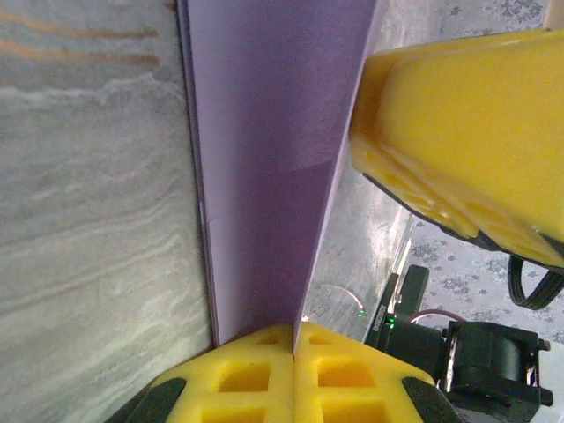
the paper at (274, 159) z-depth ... 69 millimetres
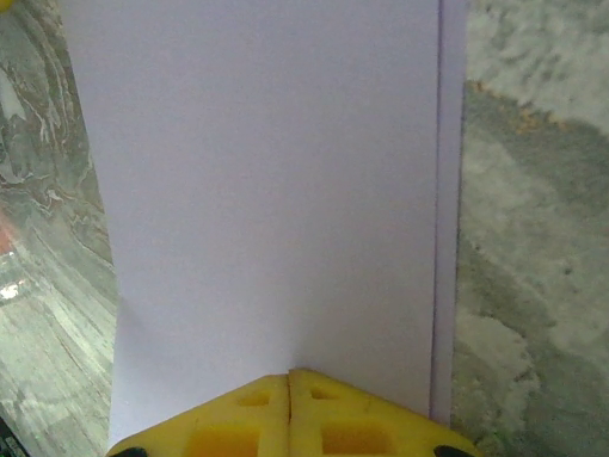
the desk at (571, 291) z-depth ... 53 millimetres
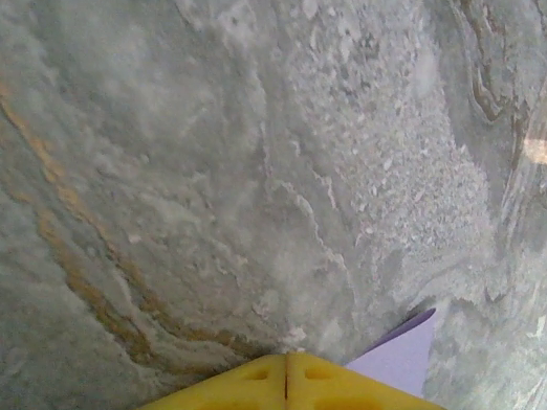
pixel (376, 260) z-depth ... 114 millimetres
